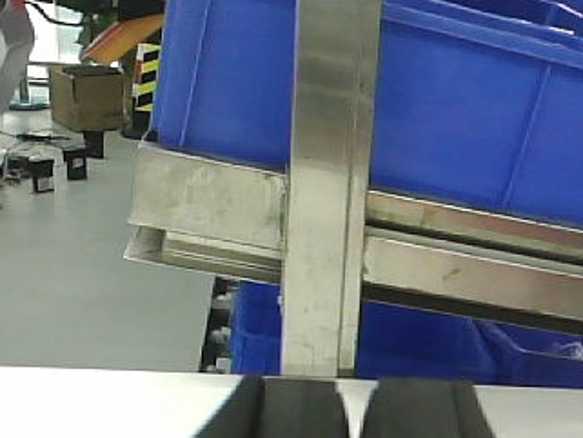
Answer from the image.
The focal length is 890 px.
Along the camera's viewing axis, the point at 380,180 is 75.6 centimeters out.
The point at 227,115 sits 73.7 centimeters from the camera.
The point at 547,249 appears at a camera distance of 75.5 centimeters.
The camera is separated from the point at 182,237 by 75.4 centimeters.
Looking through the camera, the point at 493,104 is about 74.2 centimeters away.
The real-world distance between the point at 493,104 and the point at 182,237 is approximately 28.1 centimeters.
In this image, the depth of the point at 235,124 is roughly 73.9 centimeters.
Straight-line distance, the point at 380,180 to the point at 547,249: 15.5 centimeters.
